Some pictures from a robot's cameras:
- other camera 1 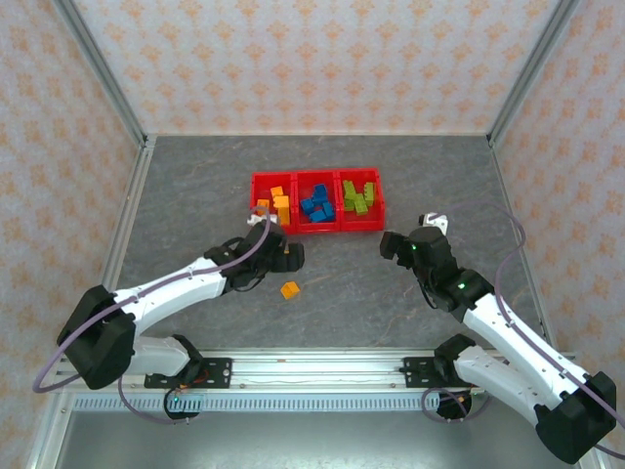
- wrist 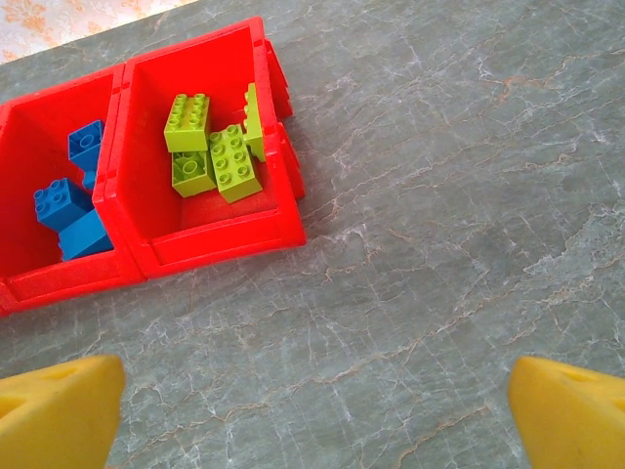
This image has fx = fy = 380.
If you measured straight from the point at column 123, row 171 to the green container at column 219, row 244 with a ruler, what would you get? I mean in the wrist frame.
around 0.08 m
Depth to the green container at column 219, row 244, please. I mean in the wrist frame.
around 0.26 m
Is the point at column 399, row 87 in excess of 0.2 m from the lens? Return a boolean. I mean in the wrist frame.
true
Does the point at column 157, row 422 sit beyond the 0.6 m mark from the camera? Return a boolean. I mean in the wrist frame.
false
